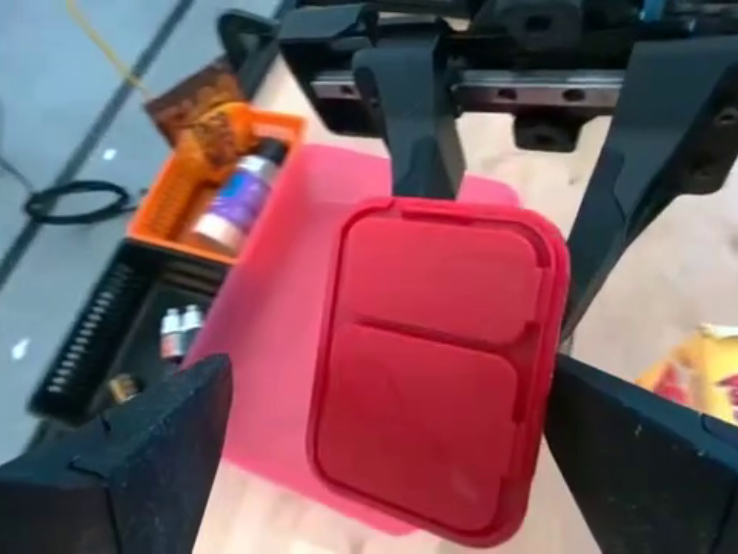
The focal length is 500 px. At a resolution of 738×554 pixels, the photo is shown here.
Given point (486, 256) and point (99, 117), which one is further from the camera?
point (99, 117)

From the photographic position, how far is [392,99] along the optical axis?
15.5cm

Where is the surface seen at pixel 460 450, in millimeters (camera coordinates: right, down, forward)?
(17, 32, 94)

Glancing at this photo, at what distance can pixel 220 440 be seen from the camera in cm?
9.6

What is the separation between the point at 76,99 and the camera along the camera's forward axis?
1815 mm

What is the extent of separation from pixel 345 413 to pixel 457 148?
0.104 m

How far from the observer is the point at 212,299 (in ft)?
1.400

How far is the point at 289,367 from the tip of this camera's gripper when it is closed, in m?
0.300

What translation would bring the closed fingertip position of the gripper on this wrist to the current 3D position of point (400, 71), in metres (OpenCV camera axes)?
(0.008, -0.082, 0.043)

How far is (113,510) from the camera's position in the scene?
0.059 metres

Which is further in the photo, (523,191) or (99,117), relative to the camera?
(99,117)

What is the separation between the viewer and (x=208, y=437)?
0.291 ft

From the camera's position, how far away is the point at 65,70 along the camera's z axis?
1.898 meters

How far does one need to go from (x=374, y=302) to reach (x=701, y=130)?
9.9 centimetres

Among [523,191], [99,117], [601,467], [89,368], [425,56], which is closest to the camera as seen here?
[601,467]

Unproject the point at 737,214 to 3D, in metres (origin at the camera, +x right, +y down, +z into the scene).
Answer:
(0.293, -0.050, 0.418)

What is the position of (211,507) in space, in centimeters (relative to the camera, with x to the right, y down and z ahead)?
(-11.6, 16.9, 35.6)

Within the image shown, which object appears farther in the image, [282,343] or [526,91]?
[282,343]

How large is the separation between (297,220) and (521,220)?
0.365 metres

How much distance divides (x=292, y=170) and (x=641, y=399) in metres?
0.366

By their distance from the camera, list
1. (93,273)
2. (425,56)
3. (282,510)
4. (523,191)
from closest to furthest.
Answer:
1. (425,56)
2. (282,510)
3. (523,191)
4. (93,273)

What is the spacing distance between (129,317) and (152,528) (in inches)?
15.46

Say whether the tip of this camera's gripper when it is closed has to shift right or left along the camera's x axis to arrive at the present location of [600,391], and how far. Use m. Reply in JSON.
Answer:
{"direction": "right", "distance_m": 0.037}

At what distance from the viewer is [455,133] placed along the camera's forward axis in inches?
6.73

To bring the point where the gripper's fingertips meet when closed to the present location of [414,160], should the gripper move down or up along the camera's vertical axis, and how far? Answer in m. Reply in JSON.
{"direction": "up", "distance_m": 0.055}

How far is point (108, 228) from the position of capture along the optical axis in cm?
152.2

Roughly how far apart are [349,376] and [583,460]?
46 millimetres
